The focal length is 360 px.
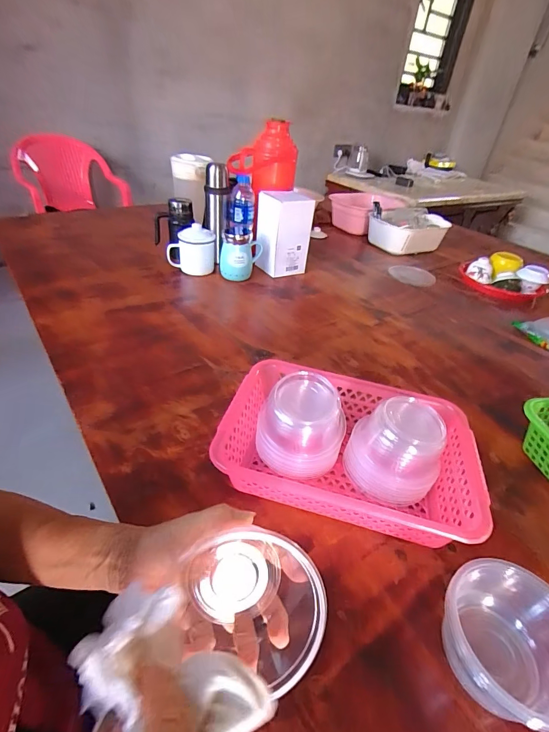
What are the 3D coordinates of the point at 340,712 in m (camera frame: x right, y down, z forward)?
(0.055, 0.286, 0.300)

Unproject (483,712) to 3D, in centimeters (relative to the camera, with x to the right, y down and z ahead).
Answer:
(17.7, 29.4, 30.8)

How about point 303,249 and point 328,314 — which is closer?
point 328,314

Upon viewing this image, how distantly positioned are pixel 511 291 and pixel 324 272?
0.572m

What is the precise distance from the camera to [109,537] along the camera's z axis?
0.989ft

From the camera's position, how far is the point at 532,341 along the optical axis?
871mm

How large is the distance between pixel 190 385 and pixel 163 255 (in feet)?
1.795

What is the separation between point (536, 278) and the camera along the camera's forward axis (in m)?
1.099

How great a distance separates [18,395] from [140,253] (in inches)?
33.81

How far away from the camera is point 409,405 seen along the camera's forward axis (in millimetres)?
466

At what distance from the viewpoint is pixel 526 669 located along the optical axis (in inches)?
12.54

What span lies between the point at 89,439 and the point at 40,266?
0.698 m

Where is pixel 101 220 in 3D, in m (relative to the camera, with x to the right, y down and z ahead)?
(-0.562, -0.475, 1.181)

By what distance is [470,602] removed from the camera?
0.361 meters

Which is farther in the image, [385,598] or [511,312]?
[511,312]

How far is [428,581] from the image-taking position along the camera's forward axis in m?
0.391

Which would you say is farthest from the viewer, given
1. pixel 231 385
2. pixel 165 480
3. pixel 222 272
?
pixel 222 272

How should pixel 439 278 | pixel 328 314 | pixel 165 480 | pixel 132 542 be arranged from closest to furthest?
pixel 132 542
pixel 165 480
pixel 328 314
pixel 439 278

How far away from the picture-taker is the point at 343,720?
0.971 ft

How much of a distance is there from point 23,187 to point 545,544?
2.417m

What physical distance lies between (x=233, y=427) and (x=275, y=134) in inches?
34.88

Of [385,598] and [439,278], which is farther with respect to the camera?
[439,278]

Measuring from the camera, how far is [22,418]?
140.6 cm
